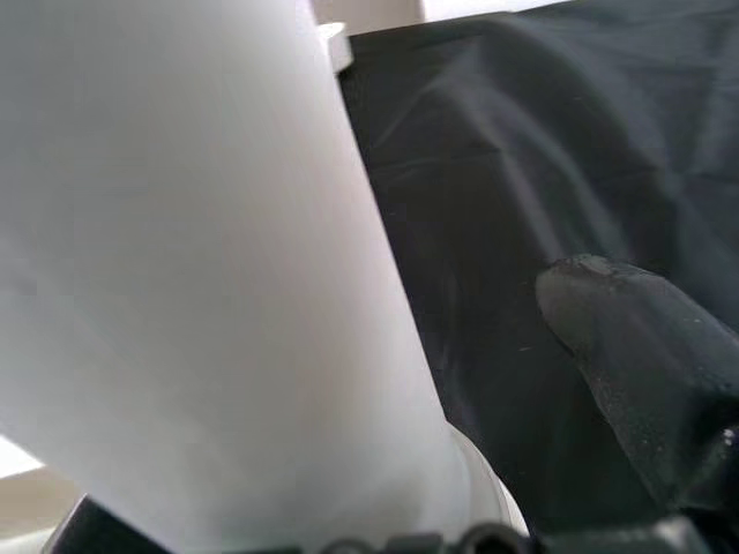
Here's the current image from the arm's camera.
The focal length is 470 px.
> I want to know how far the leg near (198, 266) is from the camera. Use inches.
2.2
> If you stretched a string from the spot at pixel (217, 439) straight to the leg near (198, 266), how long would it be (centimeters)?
2.5
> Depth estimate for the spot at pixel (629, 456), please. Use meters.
0.073
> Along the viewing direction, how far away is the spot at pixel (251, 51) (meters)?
0.050
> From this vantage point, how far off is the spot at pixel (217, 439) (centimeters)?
6.4
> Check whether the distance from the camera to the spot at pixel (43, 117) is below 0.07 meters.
yes
